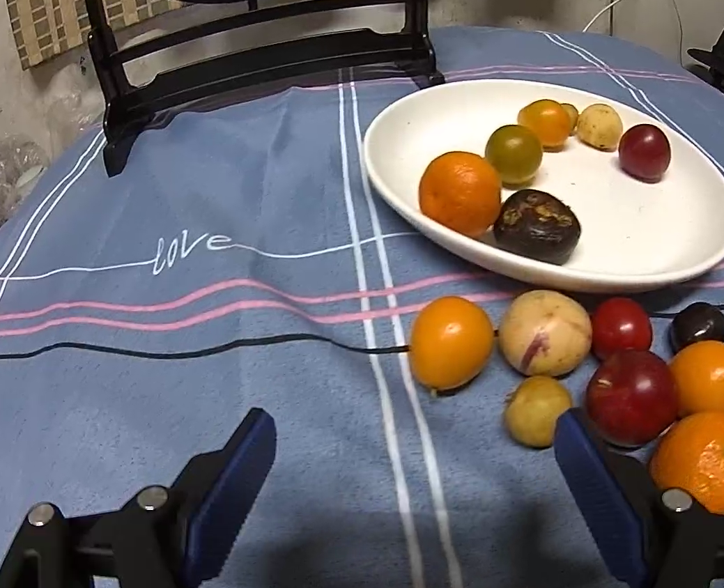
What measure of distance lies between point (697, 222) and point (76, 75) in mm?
1381

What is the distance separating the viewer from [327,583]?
124 millimetres

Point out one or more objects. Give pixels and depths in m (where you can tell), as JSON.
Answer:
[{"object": "blue tablecloth", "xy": [169, 288], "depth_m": 0.234}, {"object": "dark brown fruit", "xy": [537, 224], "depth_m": 0.197}, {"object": "orange", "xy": [458, 194], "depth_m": 0.193}, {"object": "black cable", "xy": [155, 355]}, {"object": "red apple", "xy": [630, 398], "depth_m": 0.130}]

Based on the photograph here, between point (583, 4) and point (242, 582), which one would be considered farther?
point (583, 4)

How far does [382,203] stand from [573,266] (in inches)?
4.72

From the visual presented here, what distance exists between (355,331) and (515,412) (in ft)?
0.281

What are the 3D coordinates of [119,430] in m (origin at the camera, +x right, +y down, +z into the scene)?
(-0.117, 0.063, 0.173)

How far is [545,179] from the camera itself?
26.7cm

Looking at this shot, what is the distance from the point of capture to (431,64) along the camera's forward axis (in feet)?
1.255

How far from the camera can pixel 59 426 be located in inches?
6.88

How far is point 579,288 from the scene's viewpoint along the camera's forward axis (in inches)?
6.82

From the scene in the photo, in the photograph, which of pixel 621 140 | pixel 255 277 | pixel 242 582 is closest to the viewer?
pixel 242 582

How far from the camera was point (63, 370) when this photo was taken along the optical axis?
0.199 meters

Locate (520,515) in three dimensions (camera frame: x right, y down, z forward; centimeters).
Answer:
(5.6, 8.2, 13.4)

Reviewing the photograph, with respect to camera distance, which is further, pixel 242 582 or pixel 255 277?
pixel 255 277

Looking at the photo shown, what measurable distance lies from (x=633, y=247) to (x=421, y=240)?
0.128 m

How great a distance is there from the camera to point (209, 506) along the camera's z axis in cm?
7.5

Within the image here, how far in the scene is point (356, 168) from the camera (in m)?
0.297
